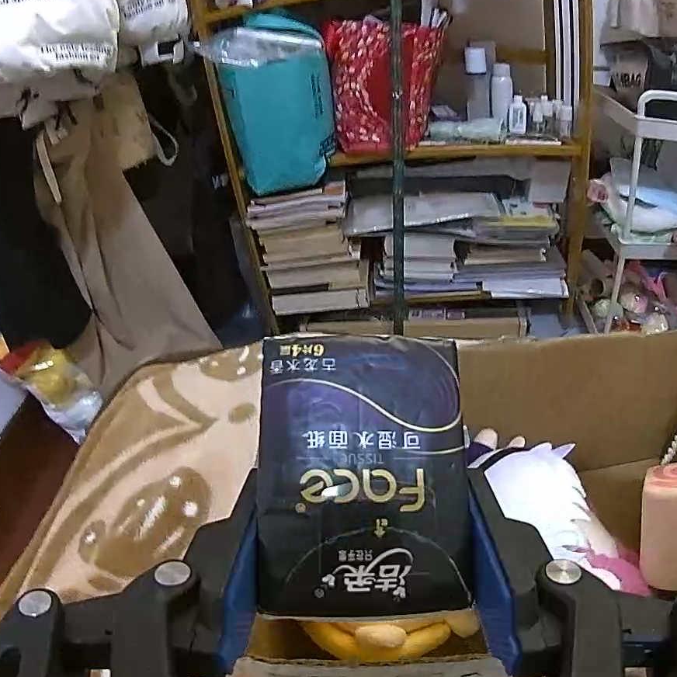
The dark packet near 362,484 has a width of 4.5 cm.
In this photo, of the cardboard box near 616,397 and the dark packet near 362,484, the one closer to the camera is the dark packet.
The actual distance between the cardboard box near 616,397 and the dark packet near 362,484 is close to 20.4 cm.
